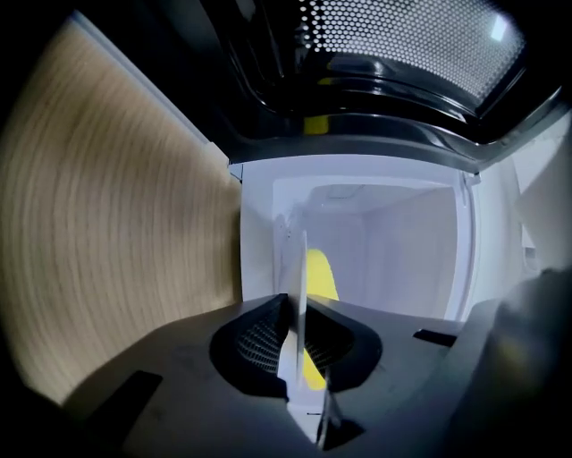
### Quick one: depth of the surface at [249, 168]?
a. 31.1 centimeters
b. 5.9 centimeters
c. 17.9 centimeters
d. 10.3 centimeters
d

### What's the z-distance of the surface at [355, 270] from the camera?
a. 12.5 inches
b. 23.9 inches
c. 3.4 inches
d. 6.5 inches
a

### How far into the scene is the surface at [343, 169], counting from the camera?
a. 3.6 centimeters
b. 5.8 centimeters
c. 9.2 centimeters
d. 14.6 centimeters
c

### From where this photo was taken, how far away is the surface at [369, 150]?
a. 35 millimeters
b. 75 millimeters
b

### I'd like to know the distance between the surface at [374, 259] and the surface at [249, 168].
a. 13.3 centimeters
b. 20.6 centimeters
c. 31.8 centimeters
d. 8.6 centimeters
c

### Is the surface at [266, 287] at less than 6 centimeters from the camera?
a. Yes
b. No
b

